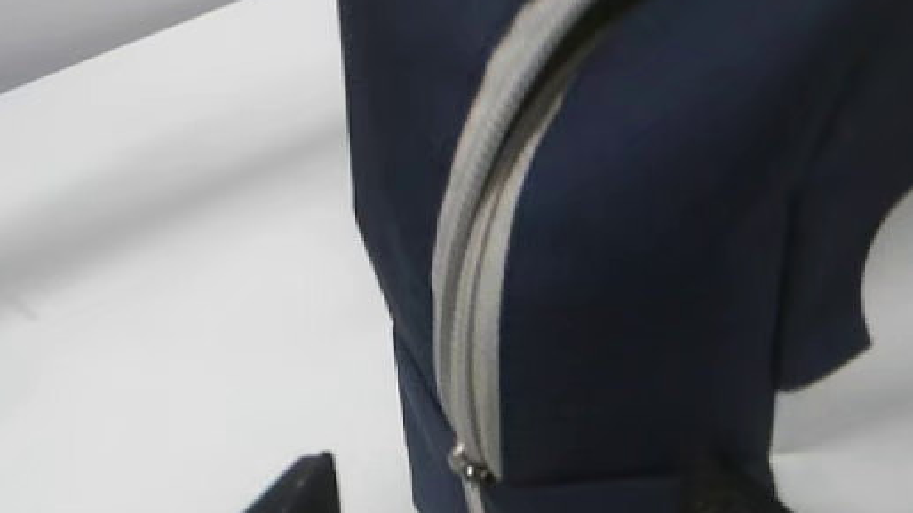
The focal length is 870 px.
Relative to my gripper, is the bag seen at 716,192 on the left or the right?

Right.

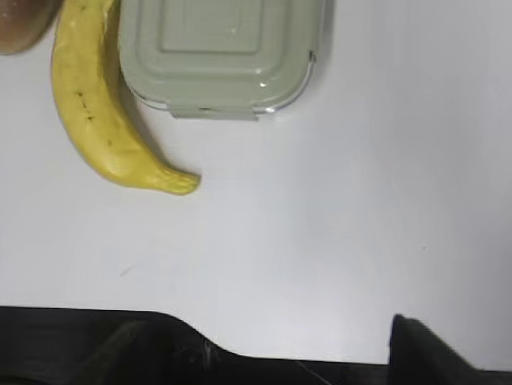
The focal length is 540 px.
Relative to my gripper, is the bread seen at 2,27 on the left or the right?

Left.

